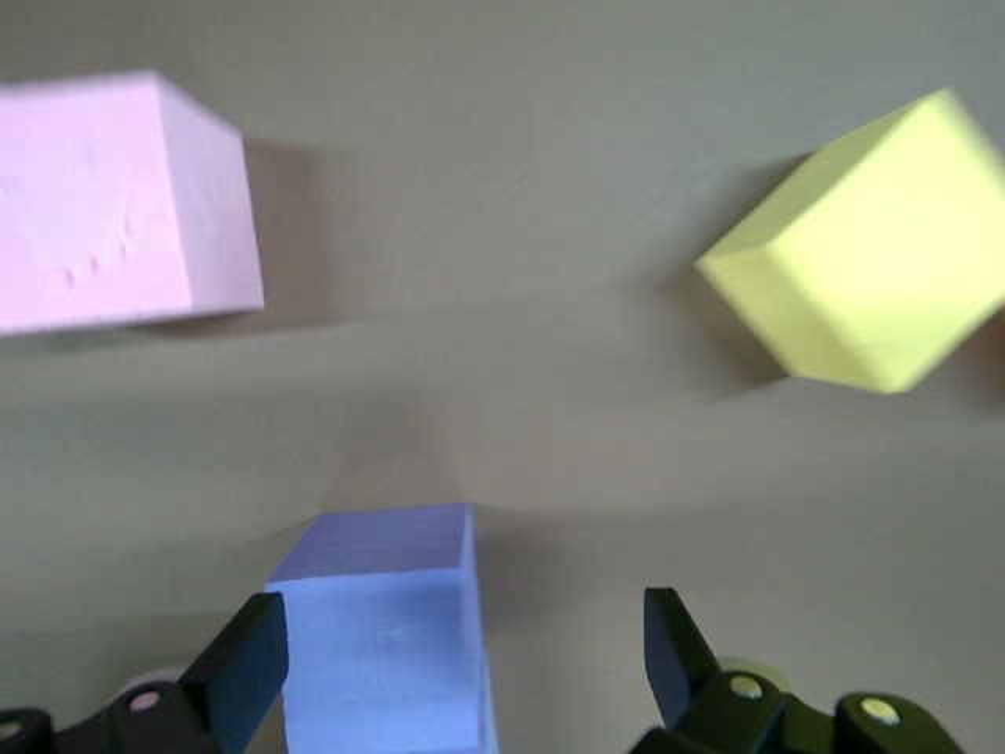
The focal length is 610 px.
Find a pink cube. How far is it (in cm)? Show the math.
Position in the image: (118, 204)
Endpoints: (109, 78), (132, 322)
Size in the image = √((132 − 109)² + (322 − 78)²) = 245 px
Actual size ≈ 6.5 cm
Distance from the camera = focal length × actual size / size in the image = 610 × 6.5 / 245 = 16.2 cm
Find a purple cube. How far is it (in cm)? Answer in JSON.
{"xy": [385, 638], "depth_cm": 17.2}
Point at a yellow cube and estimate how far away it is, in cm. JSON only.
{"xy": [864, 245], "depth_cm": 17.3}
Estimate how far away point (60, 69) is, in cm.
21.5
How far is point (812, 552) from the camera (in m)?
0.246
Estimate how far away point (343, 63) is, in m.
0.218
